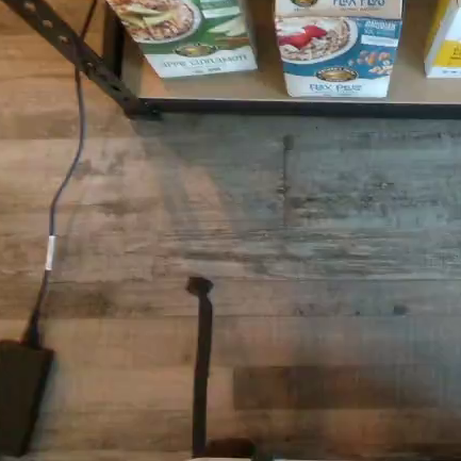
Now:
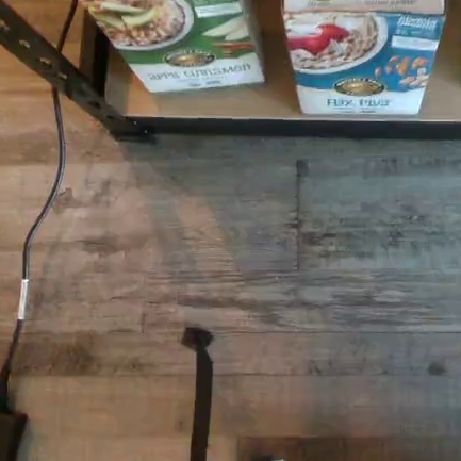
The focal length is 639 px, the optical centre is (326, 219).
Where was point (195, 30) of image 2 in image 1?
[202, 28]
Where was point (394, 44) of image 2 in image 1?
[363, 41]
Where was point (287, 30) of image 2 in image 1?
[278, 30]
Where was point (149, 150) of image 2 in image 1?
[157, 127]
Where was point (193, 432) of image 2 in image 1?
[196, 364]
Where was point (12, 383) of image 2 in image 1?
[41, 324]
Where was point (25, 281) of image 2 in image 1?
[51, 238]
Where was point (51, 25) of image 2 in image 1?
[70, 16]
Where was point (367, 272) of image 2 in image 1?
[343, 230]
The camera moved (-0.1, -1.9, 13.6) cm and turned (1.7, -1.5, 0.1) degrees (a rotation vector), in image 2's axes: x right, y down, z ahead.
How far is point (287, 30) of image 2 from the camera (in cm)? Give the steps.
In image 1: (278, 30)
Lens distortion: small
Corrected for the turn = (278, 30) rotated by (-1.7, 1.5, -0.1) degrees = (295, 51)
Shift in y = 51 - 30 = 21 px
Pixels from centre = 51 - 219 = -168 px
Depth = (focal length × move down - pixels from centre × move ahead) / shift = (639 × (-1.9) - (-168) × 13.6) / 21 = (-1214.1 - (-2284.8)) / 21 = 1070.7 / 21 = 51.0 cm
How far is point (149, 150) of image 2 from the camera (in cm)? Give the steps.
In image 1: (157, 127)
Lens distortion: small
Corrected for the turn = (157, 127) rotated by (-1.7, 1.5, -0.1) degrees = (175, 147)
Shift in x = 175 - 149 = 26 px
Pixels from centre = 175 - 326 = -151 px
Depth = (focal length × move right - pixels from centre × move ahead) / shift = (639 × (-0.1) - (-151) × 13.6) / 26 = (-63.9 - (-2053.6)) / 26 = 1989.7 / 26 = 76.5 cm
